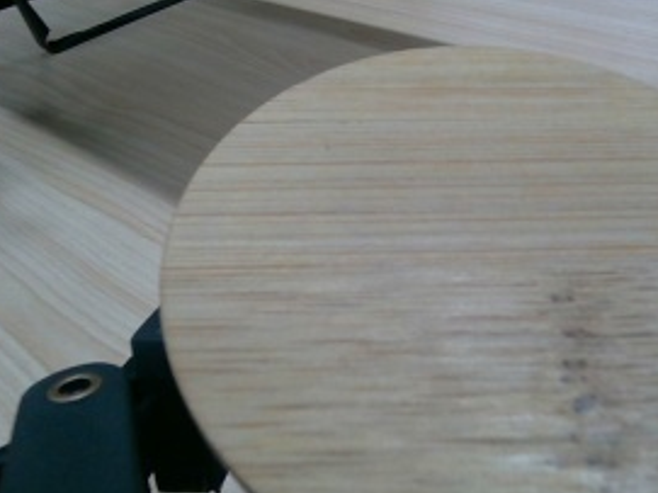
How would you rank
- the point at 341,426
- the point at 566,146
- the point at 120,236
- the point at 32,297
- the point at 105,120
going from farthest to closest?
the point at 105,120, the point at 120,236, the point at 32,297, the point at 566,146, the point at 341,426

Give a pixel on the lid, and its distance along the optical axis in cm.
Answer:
[513, 297], 6.3 cm

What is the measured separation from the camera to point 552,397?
5.5 centimetres

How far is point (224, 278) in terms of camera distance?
0.229ft

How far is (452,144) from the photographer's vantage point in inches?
3.14

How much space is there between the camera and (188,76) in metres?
0.381

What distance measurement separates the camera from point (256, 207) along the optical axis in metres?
0.076

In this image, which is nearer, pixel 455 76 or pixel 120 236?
pixel 455 76

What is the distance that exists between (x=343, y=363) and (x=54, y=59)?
1.486 feet

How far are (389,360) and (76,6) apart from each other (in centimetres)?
56.5

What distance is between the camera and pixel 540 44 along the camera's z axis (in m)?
0.352

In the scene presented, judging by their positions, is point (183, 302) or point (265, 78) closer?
point (183, 302)

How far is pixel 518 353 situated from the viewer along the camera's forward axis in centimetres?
5.9

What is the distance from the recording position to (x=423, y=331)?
2.44 inches

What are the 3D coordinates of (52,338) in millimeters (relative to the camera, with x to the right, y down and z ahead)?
(-108, 37, 226)

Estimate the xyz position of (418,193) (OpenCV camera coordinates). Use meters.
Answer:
(0.013, -0.008, 0.075)

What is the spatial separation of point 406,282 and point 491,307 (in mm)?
11

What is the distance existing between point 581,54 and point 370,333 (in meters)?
0.349
